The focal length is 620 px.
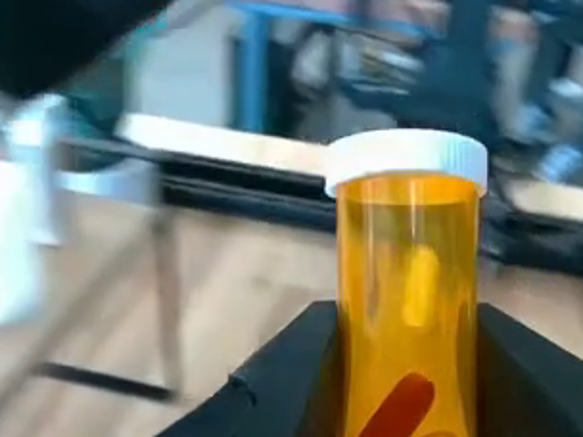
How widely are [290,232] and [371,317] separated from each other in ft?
1.684

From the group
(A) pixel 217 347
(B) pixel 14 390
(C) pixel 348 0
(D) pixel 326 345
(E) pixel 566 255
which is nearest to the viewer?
(D) pixel 326 345

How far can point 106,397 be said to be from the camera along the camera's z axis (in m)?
0.427

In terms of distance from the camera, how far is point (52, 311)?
0.277 meters

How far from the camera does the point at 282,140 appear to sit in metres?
0.766

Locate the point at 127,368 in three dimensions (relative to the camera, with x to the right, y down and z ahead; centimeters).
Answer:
(-11.4, 10.6, 44.9)

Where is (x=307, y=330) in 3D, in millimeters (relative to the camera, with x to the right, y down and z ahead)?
(3, 17, 92)

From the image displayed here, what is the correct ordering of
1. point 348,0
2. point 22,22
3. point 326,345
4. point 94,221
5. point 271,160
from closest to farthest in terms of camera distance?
1. point 326,345
2. point 22,22
3. point 94,221
4. point 271,160
5. point 348,0

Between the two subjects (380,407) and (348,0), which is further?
(348,0)

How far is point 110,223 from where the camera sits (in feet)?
1.106

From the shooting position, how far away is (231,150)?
738 mm

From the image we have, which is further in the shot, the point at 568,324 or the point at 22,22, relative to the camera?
the point at 568,324

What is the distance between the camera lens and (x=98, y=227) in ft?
1.091

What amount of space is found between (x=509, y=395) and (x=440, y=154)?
3.6 centimetres

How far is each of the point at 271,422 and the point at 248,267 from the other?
0.494 meters

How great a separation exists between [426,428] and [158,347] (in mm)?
405

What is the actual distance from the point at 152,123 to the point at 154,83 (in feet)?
7.672

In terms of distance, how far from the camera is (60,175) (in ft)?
1.051

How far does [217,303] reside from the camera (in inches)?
20.14

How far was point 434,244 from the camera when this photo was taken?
0.090 metres

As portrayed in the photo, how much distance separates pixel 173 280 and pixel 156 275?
0.016 metres

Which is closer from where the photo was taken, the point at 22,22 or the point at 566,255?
the point at 22,22

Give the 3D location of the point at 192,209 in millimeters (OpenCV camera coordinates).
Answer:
(-97, -9, 635)
